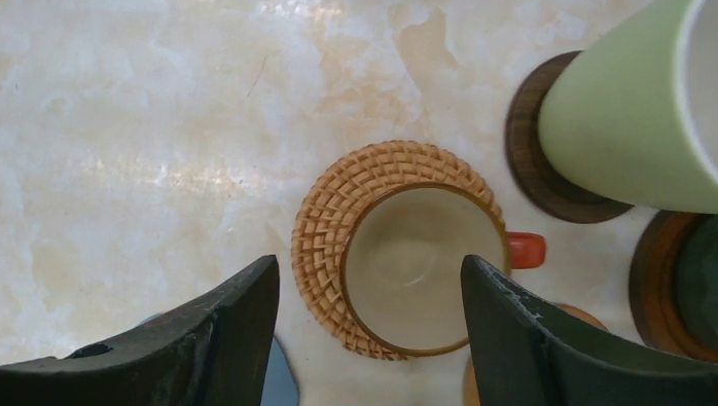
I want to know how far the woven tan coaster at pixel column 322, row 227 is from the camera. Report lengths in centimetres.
21.4 centimetres

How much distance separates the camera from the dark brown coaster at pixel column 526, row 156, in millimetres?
220 millimetres

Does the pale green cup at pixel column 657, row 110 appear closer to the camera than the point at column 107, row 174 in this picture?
yes

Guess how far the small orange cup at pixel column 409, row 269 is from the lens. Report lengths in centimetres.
21.8 centimetres

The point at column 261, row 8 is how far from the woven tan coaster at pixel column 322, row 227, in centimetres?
10.9 centimetres

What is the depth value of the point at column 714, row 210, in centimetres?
13.4 centimetres

